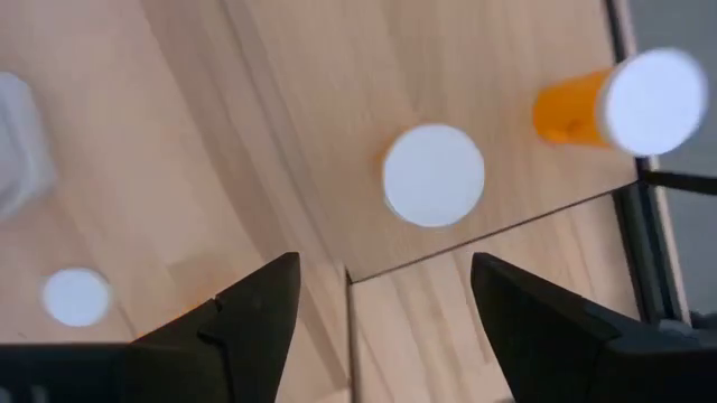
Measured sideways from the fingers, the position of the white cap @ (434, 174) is 0.02 m right.
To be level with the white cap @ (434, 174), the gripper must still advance 0.06 m.
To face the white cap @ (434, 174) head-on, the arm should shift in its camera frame up.
